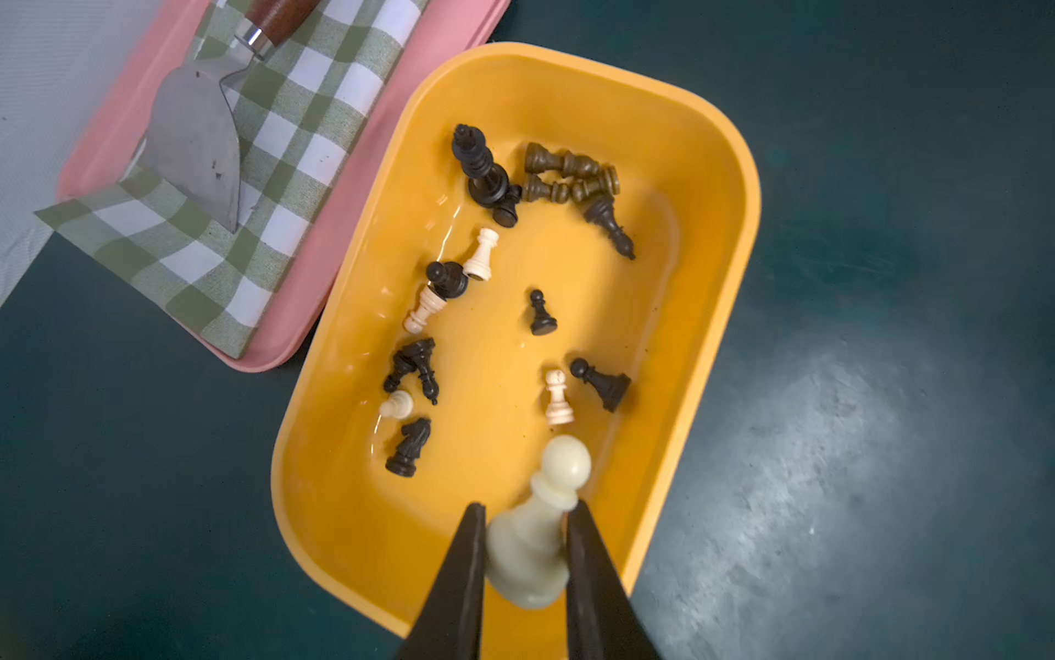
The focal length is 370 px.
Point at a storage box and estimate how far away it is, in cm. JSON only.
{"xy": [736, 172], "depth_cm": 15.3}
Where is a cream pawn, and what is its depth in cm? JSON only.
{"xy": [528, 548], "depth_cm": 8.6}
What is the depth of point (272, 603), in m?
0.231
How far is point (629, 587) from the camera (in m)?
0.143
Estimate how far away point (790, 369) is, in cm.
19.9
